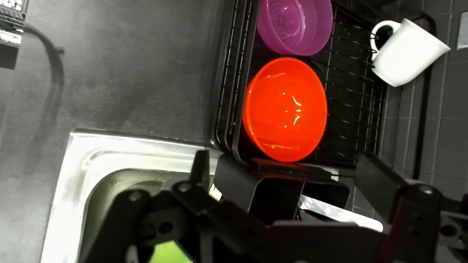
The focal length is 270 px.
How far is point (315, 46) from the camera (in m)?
0.391
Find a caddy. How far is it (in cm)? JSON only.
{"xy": [237, 183], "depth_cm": 30.2}
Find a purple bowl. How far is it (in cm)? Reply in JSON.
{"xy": [298, 27], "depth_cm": 41.8}
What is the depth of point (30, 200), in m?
0.296
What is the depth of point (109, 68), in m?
0.332
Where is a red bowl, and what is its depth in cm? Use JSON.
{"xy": [285, 109], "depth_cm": 40.3}
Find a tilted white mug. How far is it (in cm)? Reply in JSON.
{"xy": [410, 52], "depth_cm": 46.5}
